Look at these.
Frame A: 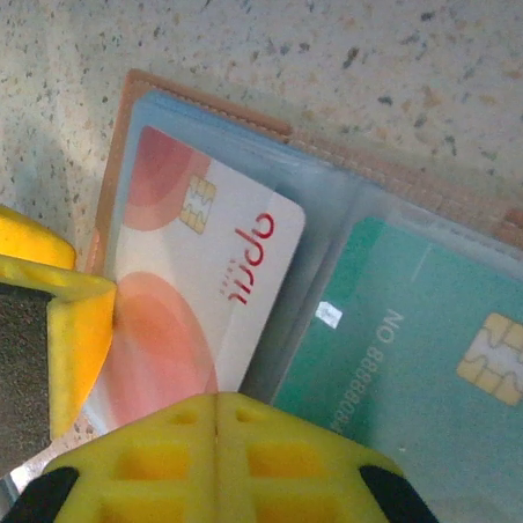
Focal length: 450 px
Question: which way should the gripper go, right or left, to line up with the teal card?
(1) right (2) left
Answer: 1

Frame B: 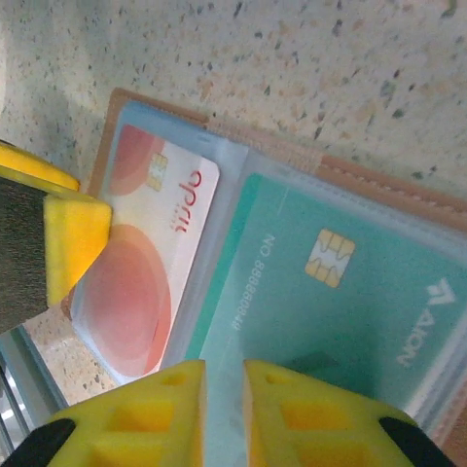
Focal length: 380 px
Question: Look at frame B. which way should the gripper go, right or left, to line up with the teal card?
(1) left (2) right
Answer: 2

